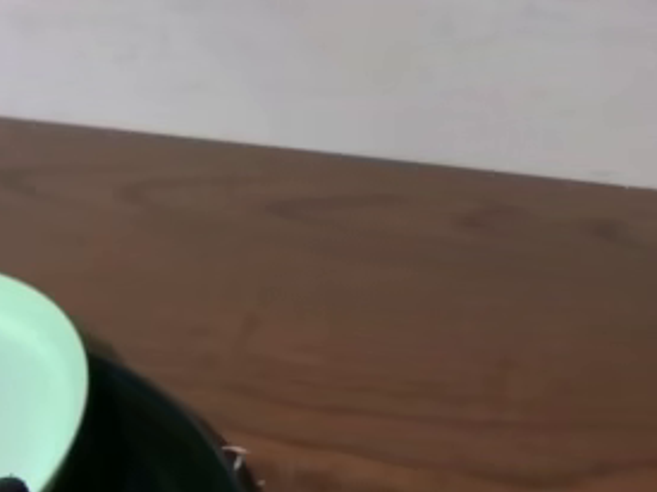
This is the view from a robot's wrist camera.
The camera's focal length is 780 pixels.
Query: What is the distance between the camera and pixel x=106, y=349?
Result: It's roughly 40.6 centimeters from the lens.
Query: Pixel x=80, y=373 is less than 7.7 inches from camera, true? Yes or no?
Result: no
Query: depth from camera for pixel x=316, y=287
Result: About 46.2 centimeters from the camera.
